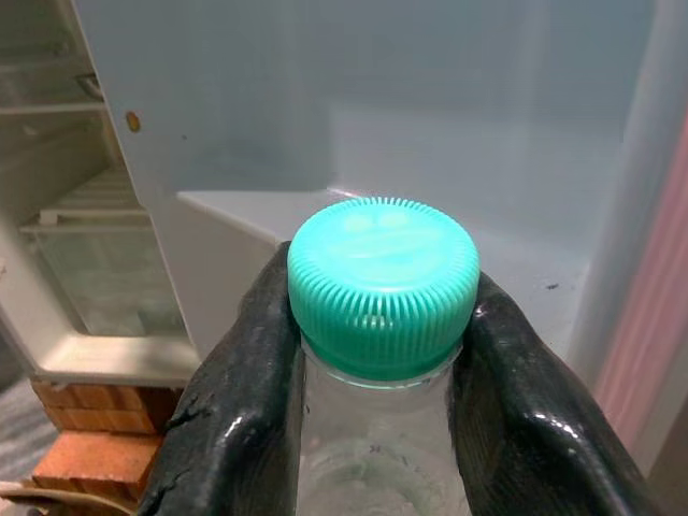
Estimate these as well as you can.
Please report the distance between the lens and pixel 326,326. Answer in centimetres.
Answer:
I'd say 6.6 cm.
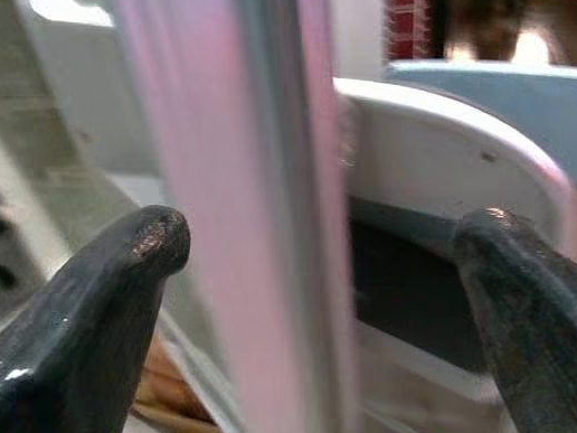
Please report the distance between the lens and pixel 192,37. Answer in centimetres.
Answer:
I'd say 25.8 cm.
